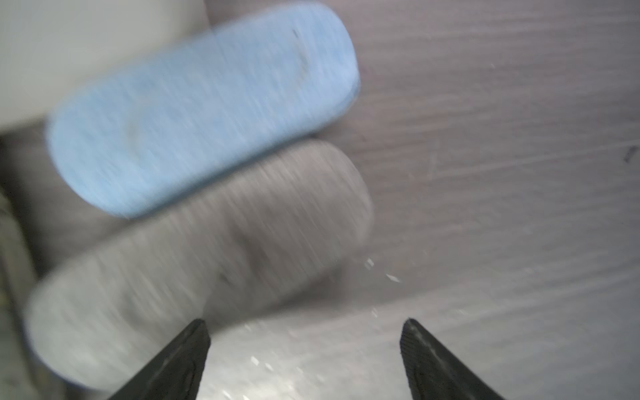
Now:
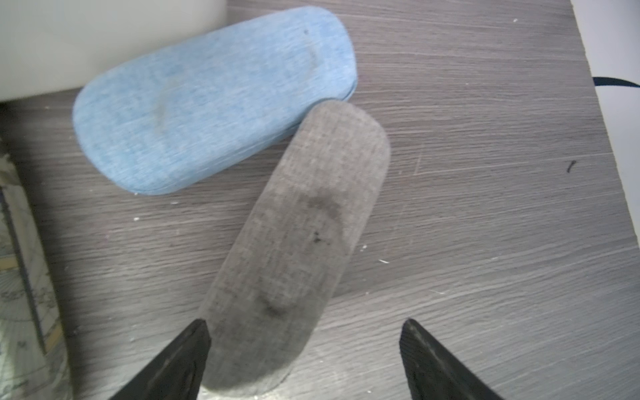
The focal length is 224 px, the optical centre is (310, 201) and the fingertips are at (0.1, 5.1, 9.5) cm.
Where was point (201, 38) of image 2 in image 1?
[177, 48]
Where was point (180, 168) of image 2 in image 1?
[154, 187]
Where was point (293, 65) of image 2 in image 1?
[280, 72]
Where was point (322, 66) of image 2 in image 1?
[314, 70]
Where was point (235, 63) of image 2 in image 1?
[214, 74]
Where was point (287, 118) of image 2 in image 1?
[272, 131]
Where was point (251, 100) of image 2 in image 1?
[232, 114]
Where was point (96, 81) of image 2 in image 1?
[69, 102]
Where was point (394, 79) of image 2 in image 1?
[403, 68]
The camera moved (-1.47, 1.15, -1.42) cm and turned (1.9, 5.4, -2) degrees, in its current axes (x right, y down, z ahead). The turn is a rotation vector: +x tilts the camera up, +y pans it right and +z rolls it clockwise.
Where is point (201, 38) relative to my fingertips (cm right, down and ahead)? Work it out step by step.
Same point in image 1: (177, 48)
Lens distortion: small
Corrected for the turn = (177, 48) rotated by (-1.9, -5.4, 2) degrees = (156, 45)
Disparity in x = 156 - 201 = -45 px
Pixels from centre = 156 - 310 = -154 px
Depth = (focal length * move right - pixels from centre * move ahead) / disparity = (224 * (-1.47) - (-154) * (-1.42)) / (-45) = (-329.28 - 218.68) / (-45) = -547.96 / (-45) = 12.2 cm
Right of the camera: about -5.9 cm
Down from the camera: about -8.3 cm
Offset = (right, down, depth) - fingertips = (-5.9, -8.3, 12.2) - (0.1, 5.1, 9.5) = (-6.0, -13.4, 2.7) cm
If I closed now, would that point be between the fingertips? no
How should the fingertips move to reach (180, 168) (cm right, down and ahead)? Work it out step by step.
Same point in image 1: (154, 187)
Lens distortion: small
Corrected for the turn = (154, 187) rotated by (-1.9, -5.4, 2) degrees = (121, 187)
Disparity in x = 121 - 180 = -59 px
Pixels from centre = 121 - 310 = -189 px
Depth = (focal length * move right - pixels from centre * move ahead) / disparity = (224 * (-1.47) - (-189) * (-1.42)) / (-59) = (-329.28 - 268.38) / (-59) = -597.66 / (-59) = 10.1 cm
Right of the camera = (x - centre x) * depth / focal length = (180 - 310) * 10.1 / 224 = -5.9 cm
Down from the camera = (y - centre y) * depth / focal length = (168 - 201) * 10.1 / 224 = -1.5 cm
Offset = (right, down, depth) - fingertips = (-5.9, -1.5, 10.1) - (0.1, 5.1, 9.5) = (-6.0, -6.6, 0.6) cm
If I closed now, would that point be between the fingertips? no
